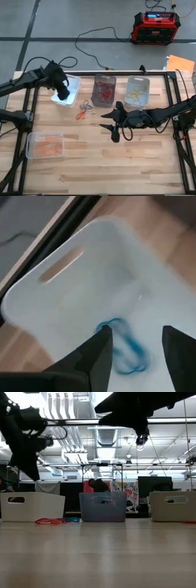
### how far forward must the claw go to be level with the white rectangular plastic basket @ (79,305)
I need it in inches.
5.1 inches

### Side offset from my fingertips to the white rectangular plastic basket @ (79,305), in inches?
2.6 inches to the left

